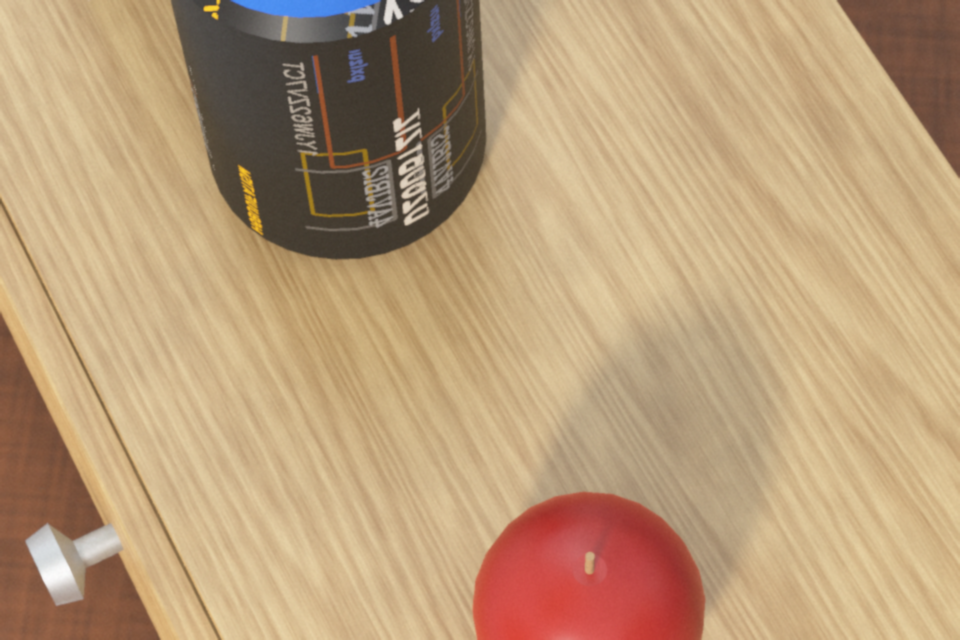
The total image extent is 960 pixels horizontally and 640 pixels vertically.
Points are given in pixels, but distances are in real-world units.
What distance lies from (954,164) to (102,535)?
1.234 ft

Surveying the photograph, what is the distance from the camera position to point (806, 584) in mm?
788

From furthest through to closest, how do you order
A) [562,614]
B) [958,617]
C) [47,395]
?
[47,395]
[958,617]
[562,614]

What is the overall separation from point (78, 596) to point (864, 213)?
0.287 metres

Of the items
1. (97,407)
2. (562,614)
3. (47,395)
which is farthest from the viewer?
(47,395)

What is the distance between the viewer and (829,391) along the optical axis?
2.675ft

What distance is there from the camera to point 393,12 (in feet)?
2.369

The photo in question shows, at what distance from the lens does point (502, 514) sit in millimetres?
800

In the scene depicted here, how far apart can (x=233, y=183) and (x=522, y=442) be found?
0.119 m

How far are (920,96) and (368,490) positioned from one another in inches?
14.33

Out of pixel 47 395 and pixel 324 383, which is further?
pixel 47 395

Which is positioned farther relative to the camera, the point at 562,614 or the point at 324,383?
the point at 324,383

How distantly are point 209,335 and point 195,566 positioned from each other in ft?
0.251

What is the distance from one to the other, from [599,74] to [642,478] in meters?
0.142

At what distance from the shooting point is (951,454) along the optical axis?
80.5cm

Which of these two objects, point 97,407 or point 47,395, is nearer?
point 97,407

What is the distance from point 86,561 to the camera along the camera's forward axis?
891mm

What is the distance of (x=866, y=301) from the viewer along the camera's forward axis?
2.718 feet

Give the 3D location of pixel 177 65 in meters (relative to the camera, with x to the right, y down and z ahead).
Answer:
(-0.099, -0.083, 0.874)

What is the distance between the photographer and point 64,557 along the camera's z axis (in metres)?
0.880

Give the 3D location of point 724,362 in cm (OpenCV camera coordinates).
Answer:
(7.5, 1.3, 82.1)

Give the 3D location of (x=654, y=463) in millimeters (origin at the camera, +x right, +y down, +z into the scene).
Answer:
(53, 43, 806)

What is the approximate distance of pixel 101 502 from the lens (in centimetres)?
89.5
